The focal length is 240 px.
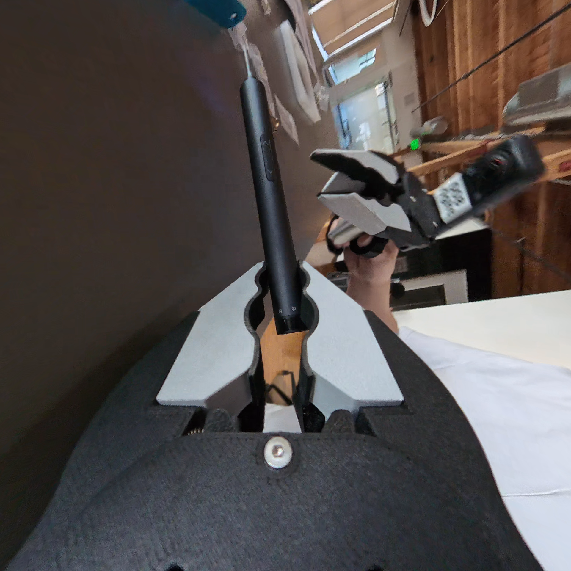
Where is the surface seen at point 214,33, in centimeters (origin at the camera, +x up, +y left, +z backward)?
(20.1, 5.7, -19.1)

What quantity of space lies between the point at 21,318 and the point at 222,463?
6.7cm

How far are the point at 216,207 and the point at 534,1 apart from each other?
5712mm

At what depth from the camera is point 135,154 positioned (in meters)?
0.11

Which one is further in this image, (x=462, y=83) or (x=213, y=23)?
(x=462, y=83)

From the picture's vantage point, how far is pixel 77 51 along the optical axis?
0.301 feet

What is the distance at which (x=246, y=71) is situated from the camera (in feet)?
0.77

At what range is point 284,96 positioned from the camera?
0.34 m

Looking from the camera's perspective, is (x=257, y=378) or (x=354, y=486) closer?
(x=354, y=486)

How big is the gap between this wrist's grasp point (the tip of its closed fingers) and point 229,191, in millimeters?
68

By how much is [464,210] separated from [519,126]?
5.04 meters

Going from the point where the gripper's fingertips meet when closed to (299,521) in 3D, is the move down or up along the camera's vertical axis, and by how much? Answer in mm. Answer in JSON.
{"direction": "down", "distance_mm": 55}

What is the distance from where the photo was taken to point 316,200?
414mm

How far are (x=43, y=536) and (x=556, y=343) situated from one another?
3.27 metres

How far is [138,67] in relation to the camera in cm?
11.7

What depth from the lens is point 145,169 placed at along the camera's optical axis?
11.0cm

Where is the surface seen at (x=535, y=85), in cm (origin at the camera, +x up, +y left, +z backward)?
(198.0, -247.8, -237.5)

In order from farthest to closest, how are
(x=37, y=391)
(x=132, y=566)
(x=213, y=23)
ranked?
(x=213, y=23) → (x=37, y=391) → (x=132, y=566)

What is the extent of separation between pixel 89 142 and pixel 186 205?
46 millimetres

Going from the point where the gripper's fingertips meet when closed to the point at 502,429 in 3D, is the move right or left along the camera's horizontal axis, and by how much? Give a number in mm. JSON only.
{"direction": "right", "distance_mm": 207}

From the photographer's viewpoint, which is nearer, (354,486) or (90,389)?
(354,486)

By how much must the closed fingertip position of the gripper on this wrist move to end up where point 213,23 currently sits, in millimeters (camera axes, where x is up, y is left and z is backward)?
(197, 57, -40)

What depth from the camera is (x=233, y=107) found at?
0.20 metres

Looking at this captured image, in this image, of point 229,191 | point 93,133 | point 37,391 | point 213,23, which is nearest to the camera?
point 37,391

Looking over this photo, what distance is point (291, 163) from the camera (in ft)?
1.04

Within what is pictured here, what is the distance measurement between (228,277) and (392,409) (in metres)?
0.12

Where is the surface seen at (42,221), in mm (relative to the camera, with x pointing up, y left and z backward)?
(20, 74, -73)
